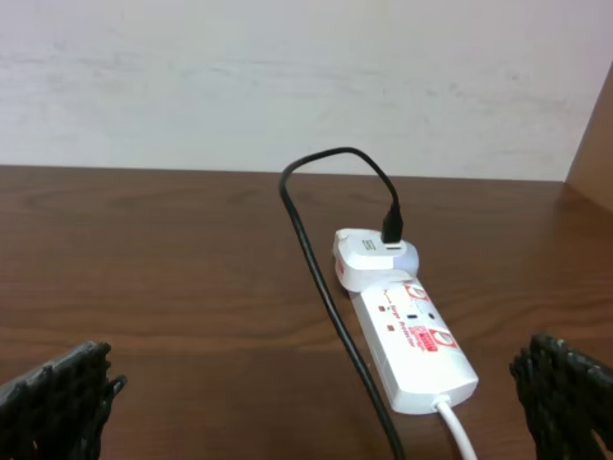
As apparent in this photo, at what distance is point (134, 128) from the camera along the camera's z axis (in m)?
0.570

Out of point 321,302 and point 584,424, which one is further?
point 321,302

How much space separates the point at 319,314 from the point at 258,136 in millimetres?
331

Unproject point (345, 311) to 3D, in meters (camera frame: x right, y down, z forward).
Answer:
(0.034, 0.071, 0.366)

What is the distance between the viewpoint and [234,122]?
0.586 metres

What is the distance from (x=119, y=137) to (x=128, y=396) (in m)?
0.409

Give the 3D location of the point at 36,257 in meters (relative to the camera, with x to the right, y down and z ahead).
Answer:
(-0.260, 0.026, 0.394)

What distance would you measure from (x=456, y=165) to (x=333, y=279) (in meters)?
0.381

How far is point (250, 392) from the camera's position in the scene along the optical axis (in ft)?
0.935

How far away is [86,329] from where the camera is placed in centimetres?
32.2

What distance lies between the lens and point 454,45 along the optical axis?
1.886ft

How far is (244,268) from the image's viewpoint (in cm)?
40.6

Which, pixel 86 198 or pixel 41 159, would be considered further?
pixel 41 159

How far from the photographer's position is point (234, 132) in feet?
1.949

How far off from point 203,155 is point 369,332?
1.280 ft

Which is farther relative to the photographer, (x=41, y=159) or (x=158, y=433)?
(x=41, y=159)

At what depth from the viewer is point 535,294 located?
415 millimetres
